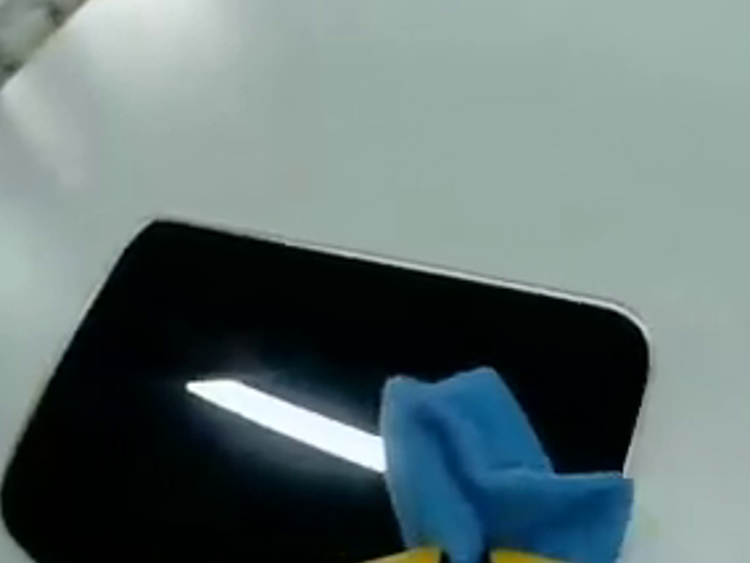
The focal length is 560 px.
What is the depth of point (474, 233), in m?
0.195
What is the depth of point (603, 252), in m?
0.178
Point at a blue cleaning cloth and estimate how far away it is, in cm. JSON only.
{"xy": [474, 485], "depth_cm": 11.3}
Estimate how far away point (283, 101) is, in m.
0.273
